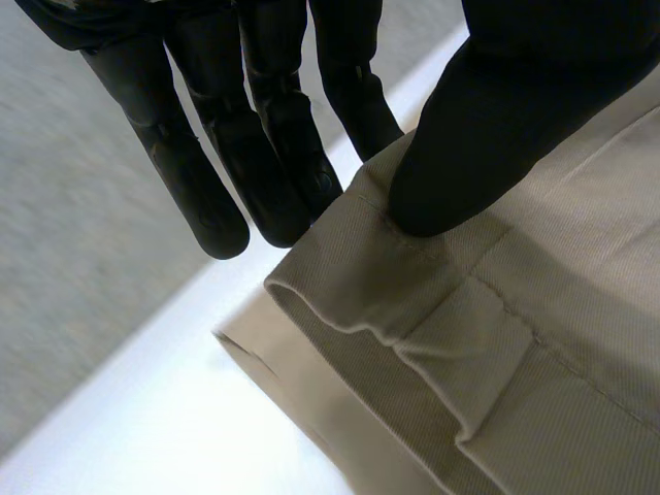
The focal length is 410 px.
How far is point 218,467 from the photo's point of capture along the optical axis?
0.827 feet

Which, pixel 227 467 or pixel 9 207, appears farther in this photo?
pixel 9 207

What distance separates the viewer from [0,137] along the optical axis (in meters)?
0.49

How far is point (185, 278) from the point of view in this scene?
24.42 inches

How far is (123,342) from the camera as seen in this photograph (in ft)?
1.93

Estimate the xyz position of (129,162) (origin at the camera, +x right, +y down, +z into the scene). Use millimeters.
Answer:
(-282, -124, 564)

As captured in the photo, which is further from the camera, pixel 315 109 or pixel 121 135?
pixel 315 109

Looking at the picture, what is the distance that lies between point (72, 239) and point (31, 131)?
0.14 meters

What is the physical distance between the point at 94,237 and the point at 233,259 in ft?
0.64

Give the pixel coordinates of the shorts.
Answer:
(536, 340)

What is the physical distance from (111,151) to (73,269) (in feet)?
0.56

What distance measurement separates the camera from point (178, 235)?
0.61 metres

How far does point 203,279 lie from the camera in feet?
1.91

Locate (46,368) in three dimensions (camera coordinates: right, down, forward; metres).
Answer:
(-0.389, 0.161, 0.549)

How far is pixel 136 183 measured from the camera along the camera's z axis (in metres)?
0.57

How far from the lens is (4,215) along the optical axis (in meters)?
0.51

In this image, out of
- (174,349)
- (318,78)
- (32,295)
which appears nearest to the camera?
(174,349)

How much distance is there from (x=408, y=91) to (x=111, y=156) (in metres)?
0.46
